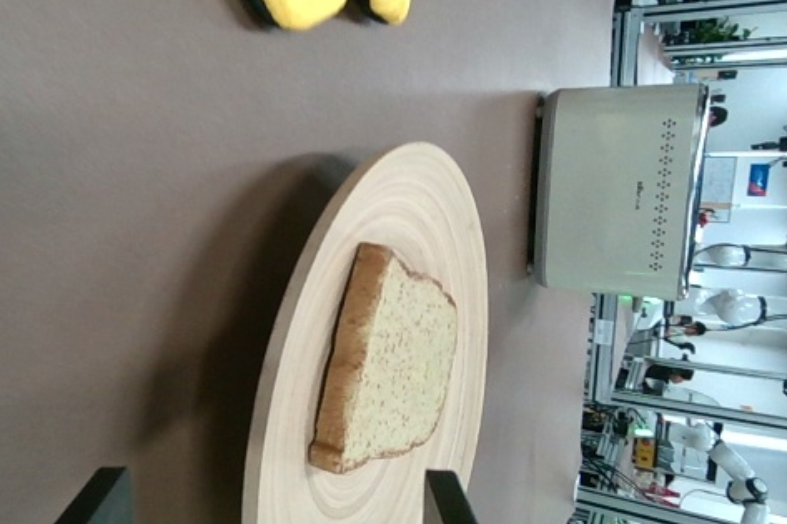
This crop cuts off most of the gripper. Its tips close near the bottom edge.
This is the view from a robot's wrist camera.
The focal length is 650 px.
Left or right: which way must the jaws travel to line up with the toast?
right
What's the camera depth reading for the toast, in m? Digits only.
0.352
